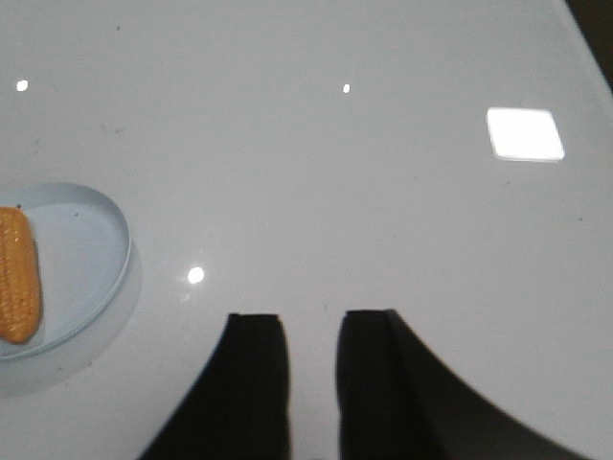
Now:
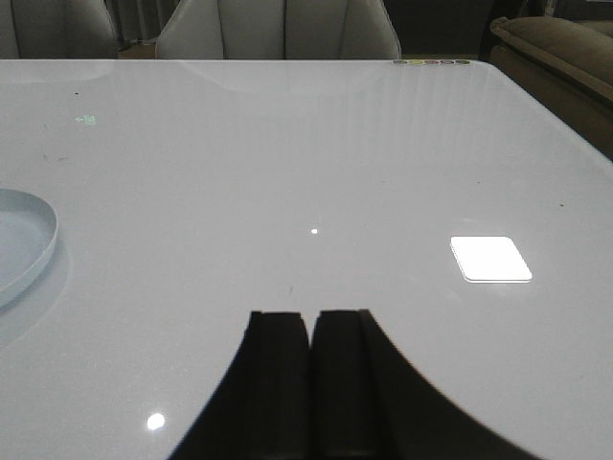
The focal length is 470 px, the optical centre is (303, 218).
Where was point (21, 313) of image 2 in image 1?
[112, 319]
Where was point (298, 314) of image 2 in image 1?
on the gripper
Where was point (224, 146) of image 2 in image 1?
[267, 120]
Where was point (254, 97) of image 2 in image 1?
[295, 44]
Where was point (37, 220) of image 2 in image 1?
[109, 216]
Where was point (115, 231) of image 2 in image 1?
[176, 230]
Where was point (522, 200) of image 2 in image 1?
[547, 209]
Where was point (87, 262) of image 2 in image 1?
[157, 265]
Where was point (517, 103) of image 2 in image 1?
[570, 64]
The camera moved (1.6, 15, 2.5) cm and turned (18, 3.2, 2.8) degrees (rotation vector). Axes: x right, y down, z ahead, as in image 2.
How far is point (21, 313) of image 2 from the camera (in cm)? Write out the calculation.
In image 1: (112, 319)
Lens distortion: small
Without the rotation = (112, 319) rotated by (-18, -3.2, -2.8) degrees = (62, 508)
Parallax in y = 508 - 313 = 195 px
Pixels from centre = 508 - 218 = 290 px
Depth = (focal length * move down - pixels from centre * move ahead) / parallax = (470 * 15 - 290 * 2.5) / 195 = (7050 - 725) / 195 = 6325 / 195 = 32.4 cm
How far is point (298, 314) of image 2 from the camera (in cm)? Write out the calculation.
In image 1: it moves with the camera, so can't triangulate
Depth: about 11.3 cm
